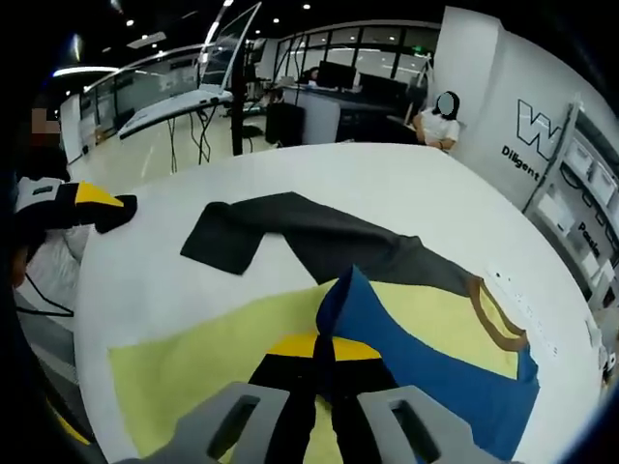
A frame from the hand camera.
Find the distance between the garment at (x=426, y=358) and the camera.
Roughly 14.4 cm.
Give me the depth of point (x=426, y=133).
Depth: 150.9 cm.
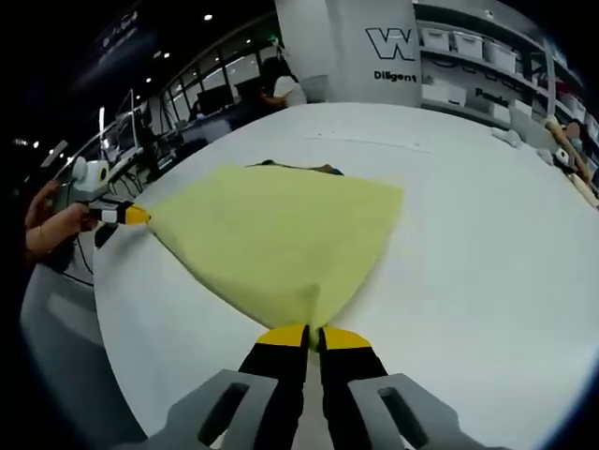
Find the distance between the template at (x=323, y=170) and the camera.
Roughly 28.9 cm.
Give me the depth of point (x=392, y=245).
Depth: 17.4 cm.
